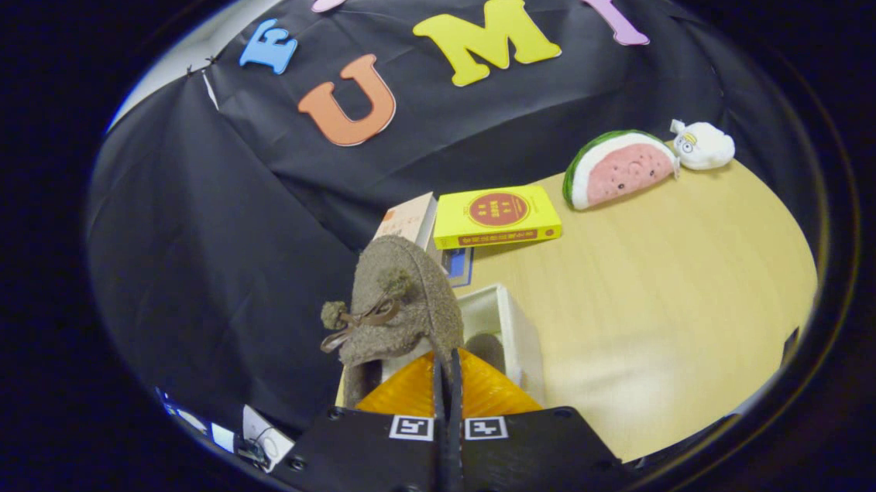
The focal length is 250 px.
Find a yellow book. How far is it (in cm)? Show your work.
Location: (493, 216)
Opposite edges: (435, 222), (554, 210)
Apparent size = sqrt((554 - 435)**2 + (222 - 210)**2) = 120 px
Actual size ~ 26.1 cm
Distance from the camera = focal length * actual size / apparent size = 250 * 26.1 / 120 = 54.4 cm
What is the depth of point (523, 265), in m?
0.490
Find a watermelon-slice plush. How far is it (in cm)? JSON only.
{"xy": [624, 160], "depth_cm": 40.4}
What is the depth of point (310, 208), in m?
0.838
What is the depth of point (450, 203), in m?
0.569
